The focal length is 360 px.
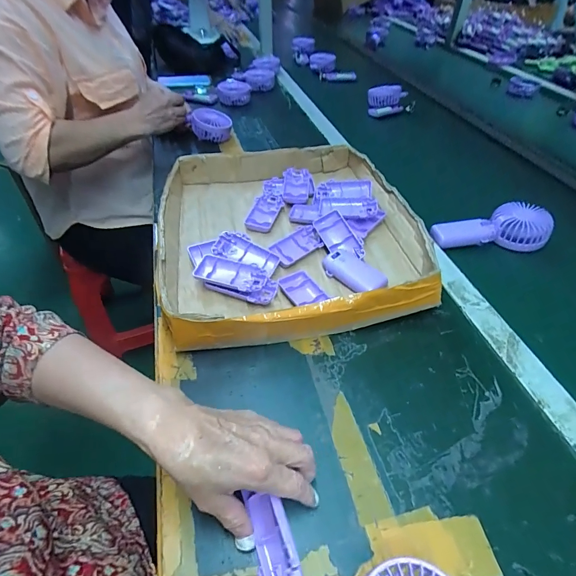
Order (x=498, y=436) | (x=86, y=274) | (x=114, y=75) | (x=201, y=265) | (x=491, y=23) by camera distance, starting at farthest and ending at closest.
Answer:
1. (x=491, y=23)
2. (x=86, y=274)
3. (x=114, y=75)
4. (x=201, y=265)
5. (x=498, y=436)

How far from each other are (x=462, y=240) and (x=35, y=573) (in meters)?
0.625

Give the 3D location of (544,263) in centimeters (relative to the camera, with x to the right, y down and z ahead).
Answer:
(83.7, -8.1, 117.1)

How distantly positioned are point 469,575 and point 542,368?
244mm

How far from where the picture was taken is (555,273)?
3.827ft

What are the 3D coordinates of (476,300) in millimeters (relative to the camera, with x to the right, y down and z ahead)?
(260, 17, 496)

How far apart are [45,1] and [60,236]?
0.479 m

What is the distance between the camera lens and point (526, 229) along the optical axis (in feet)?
1.876

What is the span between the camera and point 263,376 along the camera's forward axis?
41.0 cm

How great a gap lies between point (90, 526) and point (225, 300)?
0.885ft

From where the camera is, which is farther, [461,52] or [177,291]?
[461,52]

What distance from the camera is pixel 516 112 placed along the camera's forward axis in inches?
47.11

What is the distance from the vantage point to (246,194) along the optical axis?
27.65 inches

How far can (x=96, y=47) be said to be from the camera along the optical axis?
68.3 centimetres

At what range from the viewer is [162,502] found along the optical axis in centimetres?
32.2

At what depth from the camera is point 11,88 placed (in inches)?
22.60

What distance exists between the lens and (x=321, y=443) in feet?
1.193

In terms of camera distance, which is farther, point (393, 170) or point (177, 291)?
point (393, 170)

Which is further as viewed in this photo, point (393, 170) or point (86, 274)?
point (393, 170)

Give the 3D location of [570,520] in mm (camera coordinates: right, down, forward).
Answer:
(250, 205, 318)

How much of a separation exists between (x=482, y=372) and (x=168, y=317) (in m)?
0.367

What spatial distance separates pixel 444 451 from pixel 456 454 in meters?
0.012

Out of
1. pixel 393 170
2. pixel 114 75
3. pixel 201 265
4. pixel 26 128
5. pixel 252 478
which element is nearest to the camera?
pixel 252 478
